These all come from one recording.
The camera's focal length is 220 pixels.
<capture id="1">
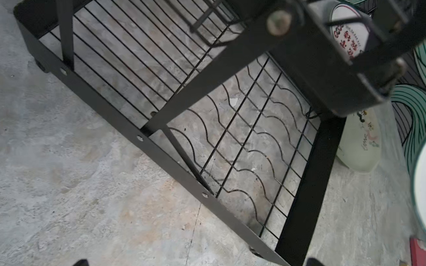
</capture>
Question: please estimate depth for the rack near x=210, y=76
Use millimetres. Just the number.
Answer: 120

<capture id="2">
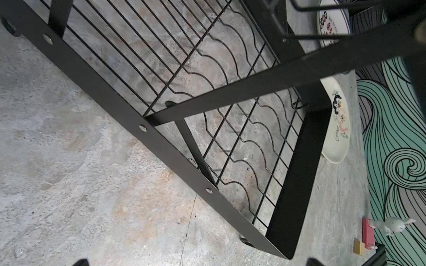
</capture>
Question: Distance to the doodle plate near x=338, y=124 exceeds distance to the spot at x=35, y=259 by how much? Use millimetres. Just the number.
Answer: 406

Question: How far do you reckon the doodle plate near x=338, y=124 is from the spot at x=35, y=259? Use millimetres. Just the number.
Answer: 635

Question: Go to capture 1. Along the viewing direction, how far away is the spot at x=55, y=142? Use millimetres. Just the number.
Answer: 238

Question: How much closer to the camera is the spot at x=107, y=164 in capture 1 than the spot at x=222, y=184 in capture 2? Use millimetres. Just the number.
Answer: 67

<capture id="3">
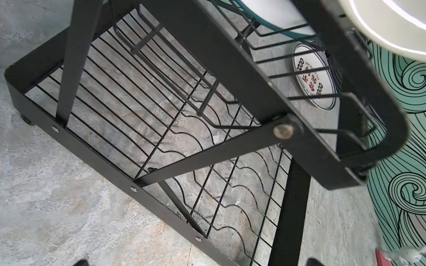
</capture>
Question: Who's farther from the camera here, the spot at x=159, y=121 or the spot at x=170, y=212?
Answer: spot at x=159, y=121

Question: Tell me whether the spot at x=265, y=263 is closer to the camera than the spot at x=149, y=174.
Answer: No

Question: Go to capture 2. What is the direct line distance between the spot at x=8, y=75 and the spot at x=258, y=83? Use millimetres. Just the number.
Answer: 218

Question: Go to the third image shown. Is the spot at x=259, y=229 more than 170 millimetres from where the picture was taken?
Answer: Yes

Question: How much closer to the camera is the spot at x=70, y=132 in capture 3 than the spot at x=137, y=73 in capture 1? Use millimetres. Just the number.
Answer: 99

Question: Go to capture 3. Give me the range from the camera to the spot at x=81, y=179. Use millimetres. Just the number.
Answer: 253

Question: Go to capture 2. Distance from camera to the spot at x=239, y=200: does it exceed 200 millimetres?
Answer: Yes

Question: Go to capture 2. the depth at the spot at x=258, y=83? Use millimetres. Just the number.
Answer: 110

